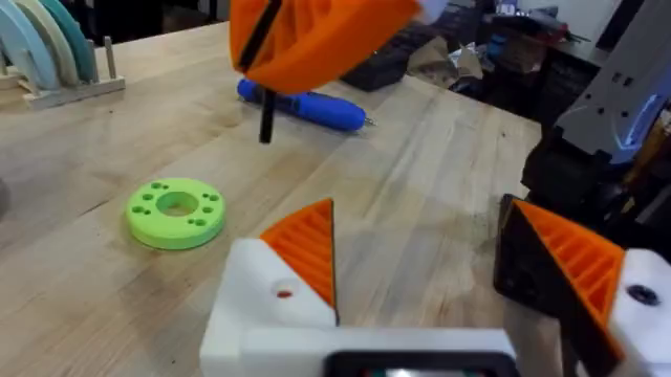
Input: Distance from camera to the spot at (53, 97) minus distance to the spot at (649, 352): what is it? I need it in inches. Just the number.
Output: 14.3
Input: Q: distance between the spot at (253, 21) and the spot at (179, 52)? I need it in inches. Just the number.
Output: 26.3
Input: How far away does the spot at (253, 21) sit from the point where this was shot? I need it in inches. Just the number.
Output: 5.2
